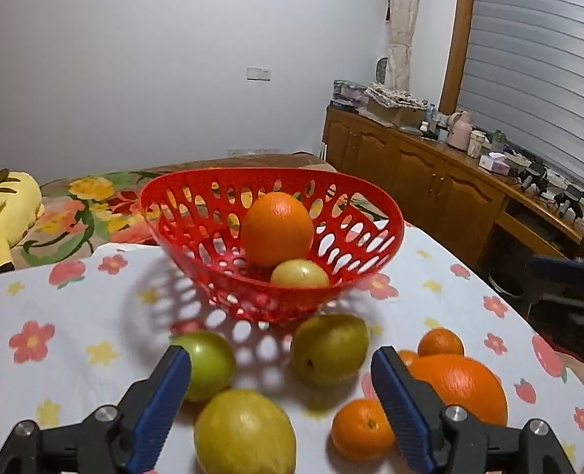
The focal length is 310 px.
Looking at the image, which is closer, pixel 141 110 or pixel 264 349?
pixel 264 349

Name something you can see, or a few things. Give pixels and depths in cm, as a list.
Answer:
- small yellow-green fruit (299, 275): 27.2 cm
- red perforated basket (184, 237): 30.9 cm
- wooden cabinet (427, 191): 155.9 cm

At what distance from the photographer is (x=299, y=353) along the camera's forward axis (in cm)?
21.3

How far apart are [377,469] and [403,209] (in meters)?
1.710

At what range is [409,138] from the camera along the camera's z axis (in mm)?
1602

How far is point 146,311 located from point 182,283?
0.053 m

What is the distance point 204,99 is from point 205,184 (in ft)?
5.900

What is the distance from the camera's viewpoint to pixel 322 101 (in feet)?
7.307

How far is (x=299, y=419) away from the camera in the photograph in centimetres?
19.8

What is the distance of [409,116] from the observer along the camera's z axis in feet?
5.574

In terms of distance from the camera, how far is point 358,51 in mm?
2088

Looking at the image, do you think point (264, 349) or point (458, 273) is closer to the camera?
point (264, 349)

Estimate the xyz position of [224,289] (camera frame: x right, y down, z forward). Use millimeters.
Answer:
(-46, 36, 207)

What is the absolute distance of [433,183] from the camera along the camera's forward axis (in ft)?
4.962

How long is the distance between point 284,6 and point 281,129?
94.0 cm

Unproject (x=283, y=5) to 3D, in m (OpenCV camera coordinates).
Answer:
(-0.040, -1.588, 1.687)

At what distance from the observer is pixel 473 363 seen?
175mm

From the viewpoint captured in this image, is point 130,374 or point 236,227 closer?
point 130,374
